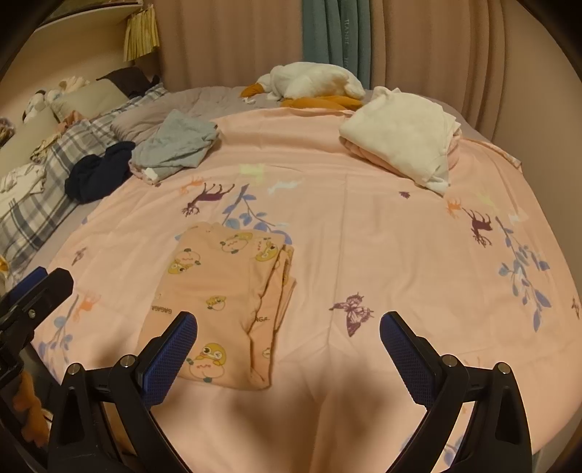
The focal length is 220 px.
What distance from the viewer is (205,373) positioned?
0.199m

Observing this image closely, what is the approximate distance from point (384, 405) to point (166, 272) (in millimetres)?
318

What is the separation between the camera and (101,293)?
29.3cm

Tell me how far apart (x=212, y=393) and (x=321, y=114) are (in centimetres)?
68.4

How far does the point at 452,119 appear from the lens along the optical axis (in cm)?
37.8

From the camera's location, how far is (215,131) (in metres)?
0.583

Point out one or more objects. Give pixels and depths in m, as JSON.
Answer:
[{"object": "garment", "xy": [226, 302], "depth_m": 0.247}]

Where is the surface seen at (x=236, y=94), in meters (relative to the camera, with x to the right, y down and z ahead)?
(-0.289, -0.842, 0.975)

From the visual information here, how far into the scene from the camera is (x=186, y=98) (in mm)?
921

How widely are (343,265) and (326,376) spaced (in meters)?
0.156

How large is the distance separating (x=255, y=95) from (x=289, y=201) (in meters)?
0.862

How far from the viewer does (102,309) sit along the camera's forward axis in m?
0.271

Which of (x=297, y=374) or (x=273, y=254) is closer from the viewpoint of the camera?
(x=297, y=374)

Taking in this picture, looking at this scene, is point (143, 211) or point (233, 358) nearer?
point (233, 358)

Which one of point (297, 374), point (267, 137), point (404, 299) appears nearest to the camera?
point (297, 374)

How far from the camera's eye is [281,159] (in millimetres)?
540

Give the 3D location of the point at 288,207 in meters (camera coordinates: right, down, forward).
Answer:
(-0.004, -0.078, 0.412)

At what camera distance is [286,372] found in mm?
216
